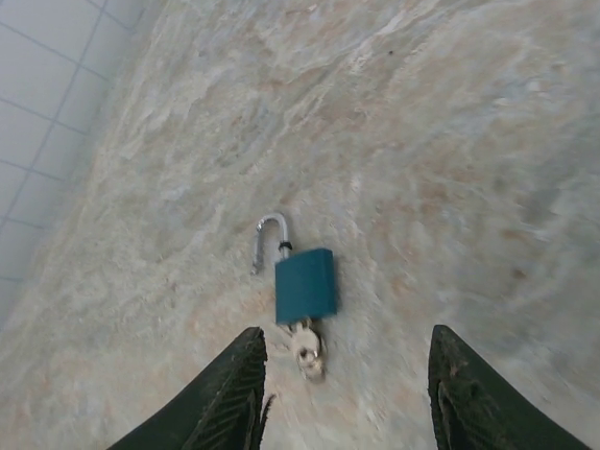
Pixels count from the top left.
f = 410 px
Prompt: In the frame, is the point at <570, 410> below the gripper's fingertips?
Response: Yes.

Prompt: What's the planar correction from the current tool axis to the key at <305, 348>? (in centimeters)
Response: In the gripper's own frame, pointing the fingers straight at the key at <305, 348> calls for a shift of 2.0 centimetres left and 8.5 centimetres down.

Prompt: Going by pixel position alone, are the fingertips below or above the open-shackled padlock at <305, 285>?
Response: The fingertips appear below the open-shackled padlock at <305, 285> in the frame.

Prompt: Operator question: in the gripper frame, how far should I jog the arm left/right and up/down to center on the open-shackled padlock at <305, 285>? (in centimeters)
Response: Move the gripper 2.0 centimetres left and 5.9 centimetres down.

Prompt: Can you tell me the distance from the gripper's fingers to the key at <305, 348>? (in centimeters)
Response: Something like 12.0 centimetres.

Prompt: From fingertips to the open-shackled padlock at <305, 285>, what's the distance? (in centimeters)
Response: 11.8 centimetres away.

